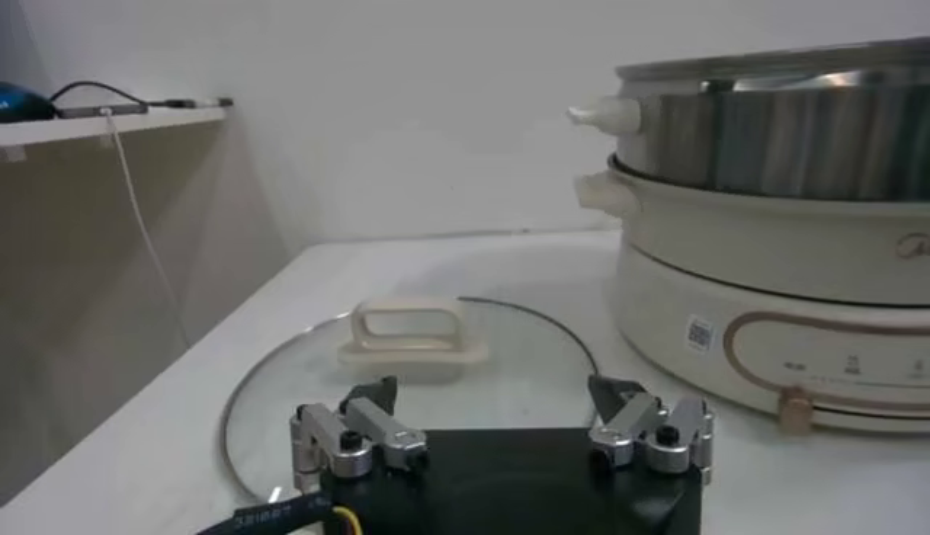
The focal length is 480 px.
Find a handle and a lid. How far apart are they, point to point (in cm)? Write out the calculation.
Handle: pixel (372, 342), depth ≈ 37.5 cm
Lid: pixel (520, 388), depth ≈ 36.4 cm
Difference across the image ≈ 12.0 cm
Depth difference = 37.5 - 36.4 = 1.1 cm
Straight-line distance = √(difference across the image² + depth difference²) = √(12.0² + 1.1²) = 12.1 cm
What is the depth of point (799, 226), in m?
0.258
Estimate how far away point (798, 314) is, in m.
0.273
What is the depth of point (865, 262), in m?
0.250
